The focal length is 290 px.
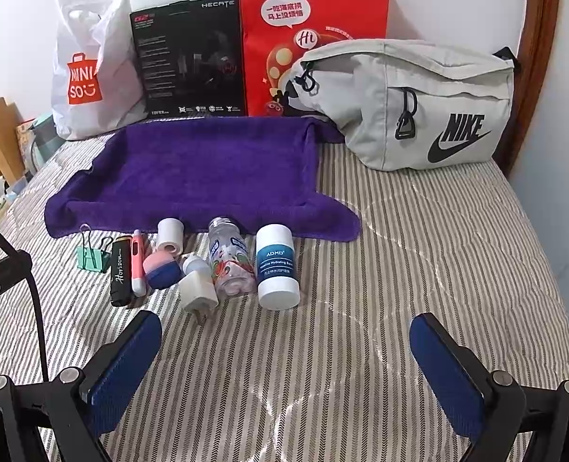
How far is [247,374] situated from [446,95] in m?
0.41

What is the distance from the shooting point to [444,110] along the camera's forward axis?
0.32m

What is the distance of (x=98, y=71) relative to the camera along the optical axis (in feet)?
1.26

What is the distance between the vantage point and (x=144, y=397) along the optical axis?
192mm

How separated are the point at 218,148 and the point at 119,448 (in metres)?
0.41

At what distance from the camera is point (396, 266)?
0.28 metres

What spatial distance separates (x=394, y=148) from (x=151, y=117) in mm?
471

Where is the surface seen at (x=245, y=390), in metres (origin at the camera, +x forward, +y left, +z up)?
(0.203, 0.030, -0.125)

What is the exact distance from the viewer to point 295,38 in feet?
1.23

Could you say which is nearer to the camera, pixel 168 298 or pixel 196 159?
pixel 168 298

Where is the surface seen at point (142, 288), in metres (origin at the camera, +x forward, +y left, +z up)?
(0.255, 0.138, -0.056)

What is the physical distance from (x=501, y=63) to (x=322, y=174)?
365 mm

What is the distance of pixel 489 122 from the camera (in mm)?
344

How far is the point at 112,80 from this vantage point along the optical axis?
41.9 cm

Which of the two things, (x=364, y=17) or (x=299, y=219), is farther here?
(x=364, y=17)

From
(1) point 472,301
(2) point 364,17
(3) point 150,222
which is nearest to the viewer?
(1) point 472,301

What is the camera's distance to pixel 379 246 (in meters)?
0.30
